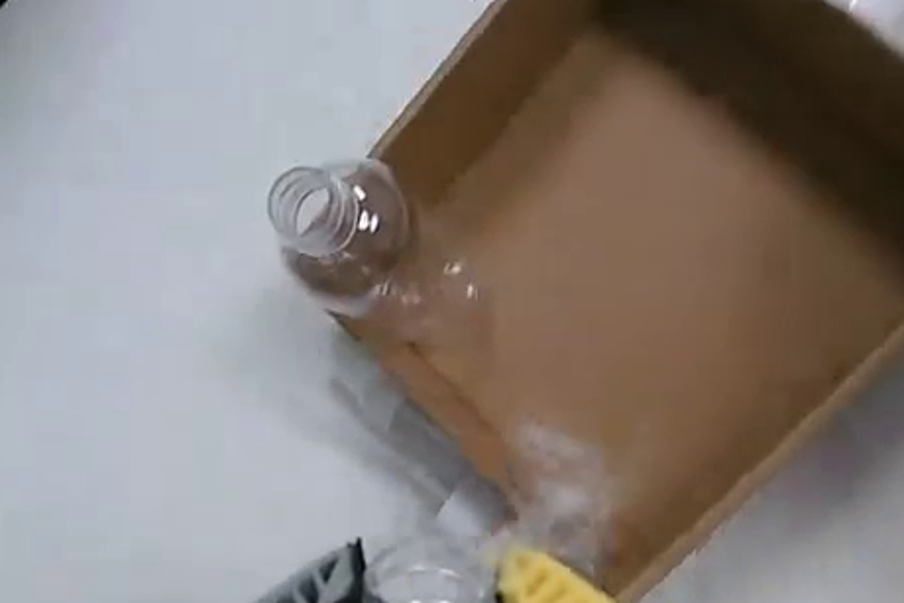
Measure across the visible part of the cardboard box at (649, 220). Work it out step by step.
Actual size ≈ 16.6 cm
Opposite edges: (445, 425), (849, 20)
Apparent size = √((849 − 445)² + (425 − 20)²) = 572 px
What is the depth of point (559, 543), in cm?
30.2
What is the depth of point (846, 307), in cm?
28.6
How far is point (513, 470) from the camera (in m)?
0.306
